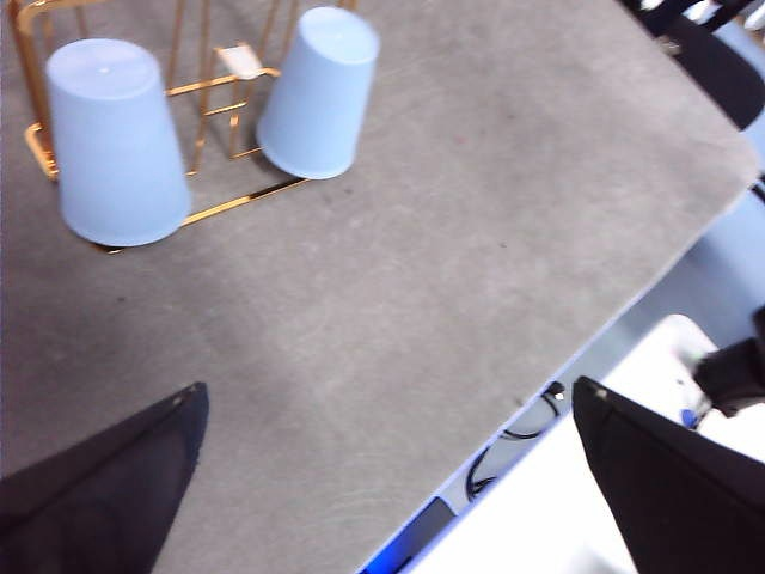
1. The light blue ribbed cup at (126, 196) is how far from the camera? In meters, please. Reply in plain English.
That's 0.340 meters.
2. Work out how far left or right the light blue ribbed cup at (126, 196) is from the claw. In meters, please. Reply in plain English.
Estimate: 0.166 meters left.
